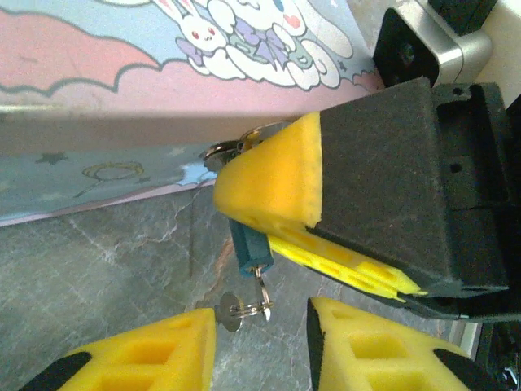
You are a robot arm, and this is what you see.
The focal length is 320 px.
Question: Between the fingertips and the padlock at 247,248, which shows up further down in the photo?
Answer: The fingertips

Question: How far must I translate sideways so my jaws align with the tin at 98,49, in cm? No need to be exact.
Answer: 3 left

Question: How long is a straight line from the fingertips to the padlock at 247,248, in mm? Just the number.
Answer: 20

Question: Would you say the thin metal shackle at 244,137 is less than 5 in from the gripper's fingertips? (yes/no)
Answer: Yes

